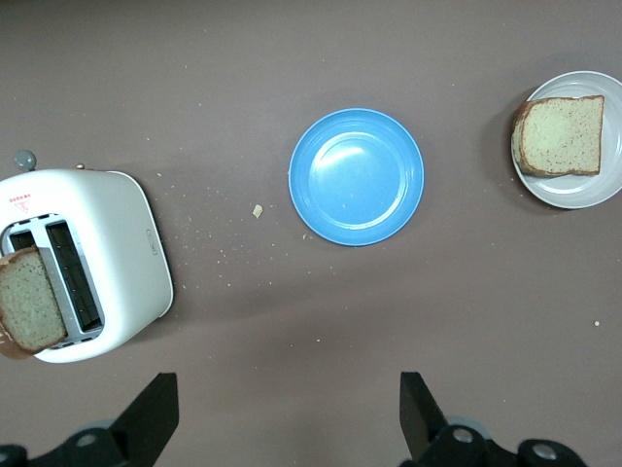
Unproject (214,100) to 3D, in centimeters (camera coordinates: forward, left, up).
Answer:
(55.6, 14.8, 20.3)

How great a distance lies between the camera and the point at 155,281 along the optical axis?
0.52 metres

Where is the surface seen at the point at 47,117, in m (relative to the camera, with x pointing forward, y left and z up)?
(0.555, 0.397, 0.179)

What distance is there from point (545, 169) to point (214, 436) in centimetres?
66.2

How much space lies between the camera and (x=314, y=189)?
1.855ft

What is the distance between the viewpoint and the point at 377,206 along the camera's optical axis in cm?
57.1

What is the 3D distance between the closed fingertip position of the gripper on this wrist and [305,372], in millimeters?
470

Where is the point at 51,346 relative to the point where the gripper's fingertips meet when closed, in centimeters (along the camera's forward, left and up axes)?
(24.3, 27.7, -5.7)

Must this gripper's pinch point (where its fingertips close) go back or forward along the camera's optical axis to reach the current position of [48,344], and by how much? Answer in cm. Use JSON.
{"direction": "forward", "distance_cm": 23.9}

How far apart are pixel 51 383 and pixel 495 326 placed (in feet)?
2.37

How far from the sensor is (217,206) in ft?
1.89

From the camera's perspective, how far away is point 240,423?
61.7 cm

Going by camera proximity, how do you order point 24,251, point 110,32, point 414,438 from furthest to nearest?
point 110,32 → point 24,251 → point 414,438

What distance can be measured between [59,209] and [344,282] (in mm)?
388

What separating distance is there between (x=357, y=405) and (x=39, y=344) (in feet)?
1.49

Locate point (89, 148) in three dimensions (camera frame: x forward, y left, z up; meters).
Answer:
(0.561, 0.337, 0.134)

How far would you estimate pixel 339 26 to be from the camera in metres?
0.55

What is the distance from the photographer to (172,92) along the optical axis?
554 millimetres

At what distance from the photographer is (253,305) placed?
0.59 meters

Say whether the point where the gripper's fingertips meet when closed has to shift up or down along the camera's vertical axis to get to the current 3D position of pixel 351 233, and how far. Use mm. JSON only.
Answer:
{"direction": "up", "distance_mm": 69}

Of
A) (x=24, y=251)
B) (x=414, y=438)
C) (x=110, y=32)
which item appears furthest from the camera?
(x=110, y=32)

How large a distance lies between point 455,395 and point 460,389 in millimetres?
13

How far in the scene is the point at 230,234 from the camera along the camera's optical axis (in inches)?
22.84

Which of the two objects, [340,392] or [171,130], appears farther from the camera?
[340,392]

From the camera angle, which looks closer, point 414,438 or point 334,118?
point 414,438

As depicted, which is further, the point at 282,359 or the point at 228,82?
the point at 282,359

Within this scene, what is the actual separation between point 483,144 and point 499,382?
0.39 meters
